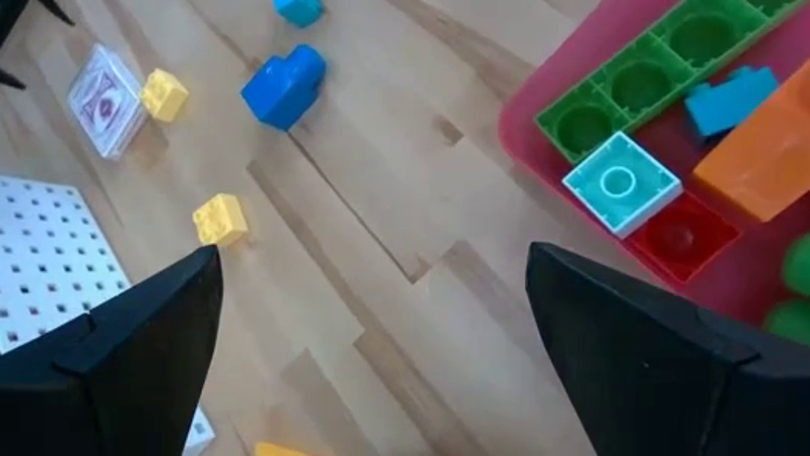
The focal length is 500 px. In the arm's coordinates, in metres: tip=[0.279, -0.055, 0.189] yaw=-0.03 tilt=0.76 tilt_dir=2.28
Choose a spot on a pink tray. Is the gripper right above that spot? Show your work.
Pink tray: at (735, 285)
Spot straight below the gripper: (553, 276)
Gap right in the picture ≈ 0.079 m
Gap up in the picture ≈ -0.005 m
Picture right, in the arm's axes = (cos(yaw), sin(yaw)) = (cos(-0.03), sin(-0.03)) = (1.000, -0.030)
Picture up, in the arm's axes = (-sin(yaw), cos(yaw)) = (0.030, 1.000)
Move = gap right × picture right + gap up × picture up = 0.079 × (1.000, -0.030) + (-0.005) × (0.030, 1.000) = (0.079, -0.007) m
Target = tip + move = (0.279, -0.055) + (0.079, -0.007) = (0.358, -0.062) m
Length of the move = √(0.079² + (-0.007)²) = 0.079 m
Lined up (within 0.02 m)? 0.079 ≥ 0.02, so no
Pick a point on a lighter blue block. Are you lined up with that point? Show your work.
Lighter blue block: at (619, 182)
Spot straight below the gripper: (553, 276)
Gap right in the picture ≈ 0.039 m
Gap up in the picture ≈ 0.038 m
Picture right, in the arm's axes = (cos(yaw), sin(yaw)) = (cos(-0.03), sin(-0.03)) = (1.000, -0.030)
Picture up, in the arm's axes = (-sin(yaw), cos(yaw)) = (0.030, 1.000)
Move = gap right × picture right + gap up × picture up = 0.039 × (1.000, -0.030) + 0.038 × (0.030, 1.000) = (0.040, 0.037) m
Target = tip + move = (0.279, -0.055) + (0.040, 0.037) = (0.319, -0.018) m
Length of the move = √(0.040² + 0.037²) = 0.054 m
Lined up (within 0.02 m)? 0.054 ≥ 0.02, so no
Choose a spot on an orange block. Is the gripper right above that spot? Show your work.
Orange block: at (769, 162)
Spot straight below the gripper: (553, 276)
Gap right in the picture ≈ 0.088 m
Gap up in the picture ≈ 0.041 m
Picture right, in the arm's axes = (cos(yaw), sin(yaw)) = (cos(-0.03), sin(-0.03)) = (1.000, -0.030)
Picture up, in the arm's axes = (-sin(yaw), cos(yaw)) = (0.030, 1.000)
Move = gap right × picture right + gap up × picture up = 0.088 × (1.000, -0.030) + 0.041 × (0.030, 1.000) = (0.089, 0.038) m
Target = tip + move = (0.279, -0.055) + (0.089, 0.038) = (0.368, -0.017) m
Length of the move = √(0.089² + 0.038²) = 0.097 m
Lined up (within 0.02 m)? 0.097 ≥ 0.02, so no
